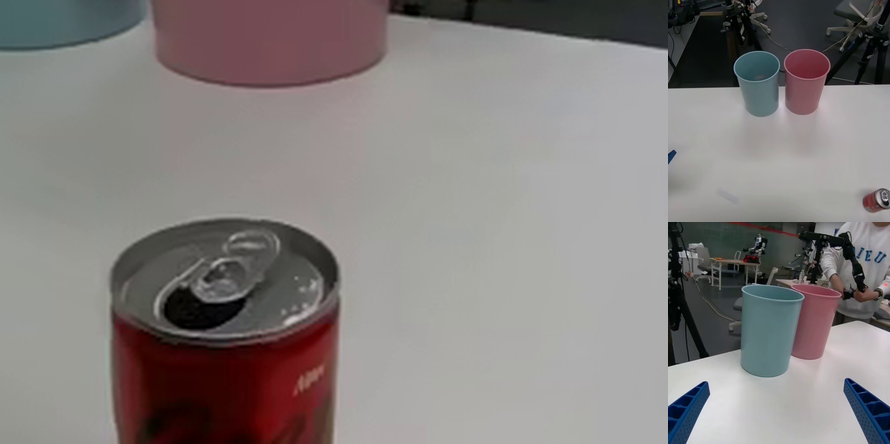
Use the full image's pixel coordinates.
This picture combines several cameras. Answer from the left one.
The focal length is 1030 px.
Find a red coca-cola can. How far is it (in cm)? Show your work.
Location: (228, 439)
Edge pixels: (118, 437), (332, 437)
Size in the image = 332 − 118 = 214 px
True size ≈ 5.0 cm
Depth = focal length × true size / size in the image = 1030 × 5.0 / 214 = 24.1 cm
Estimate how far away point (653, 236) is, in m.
0.449
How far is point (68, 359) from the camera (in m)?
0.386
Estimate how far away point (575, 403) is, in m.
0.354
